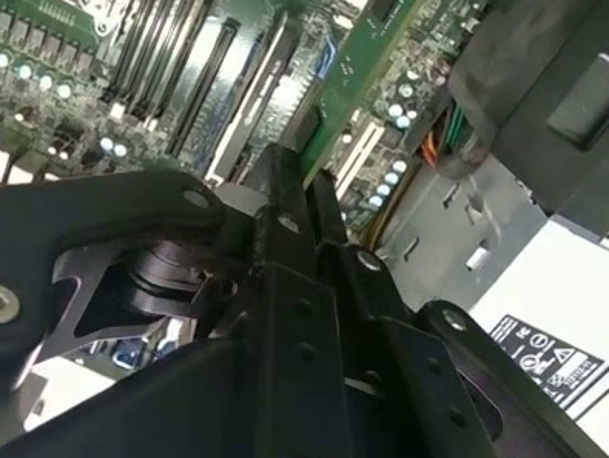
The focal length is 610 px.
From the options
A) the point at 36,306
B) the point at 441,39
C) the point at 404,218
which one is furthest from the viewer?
the point at 404,218

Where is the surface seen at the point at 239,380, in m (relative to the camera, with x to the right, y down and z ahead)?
(-0.009, 0.020, 0.081)

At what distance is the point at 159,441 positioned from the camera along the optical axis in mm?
68

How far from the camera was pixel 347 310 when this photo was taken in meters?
0.116

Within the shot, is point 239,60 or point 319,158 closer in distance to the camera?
point 319,158

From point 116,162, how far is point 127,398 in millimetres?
341

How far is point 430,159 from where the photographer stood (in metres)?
0.342

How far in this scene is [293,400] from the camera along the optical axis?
0.243ft

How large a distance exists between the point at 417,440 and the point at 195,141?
32.2 cm

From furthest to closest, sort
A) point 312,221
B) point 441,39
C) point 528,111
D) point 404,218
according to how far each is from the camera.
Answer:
1. point 404,218
2. point 441,39
3. point 528,111
4. point 312,221

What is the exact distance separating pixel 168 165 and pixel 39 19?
117 mm

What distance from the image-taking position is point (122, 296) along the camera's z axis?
107mm

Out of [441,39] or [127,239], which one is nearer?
[127,239]

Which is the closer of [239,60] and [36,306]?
[36,306]

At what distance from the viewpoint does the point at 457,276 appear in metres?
0.287

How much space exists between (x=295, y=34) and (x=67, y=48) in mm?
150

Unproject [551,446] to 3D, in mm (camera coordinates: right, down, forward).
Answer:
(39, 35, 101)

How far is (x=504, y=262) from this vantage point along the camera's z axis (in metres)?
0.256

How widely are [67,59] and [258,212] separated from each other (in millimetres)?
277

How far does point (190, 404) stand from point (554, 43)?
0.728ft

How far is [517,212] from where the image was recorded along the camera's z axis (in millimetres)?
263

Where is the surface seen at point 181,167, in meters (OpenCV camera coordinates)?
(-0.080, -0.040, 0.391)

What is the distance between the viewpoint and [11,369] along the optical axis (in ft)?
0.218
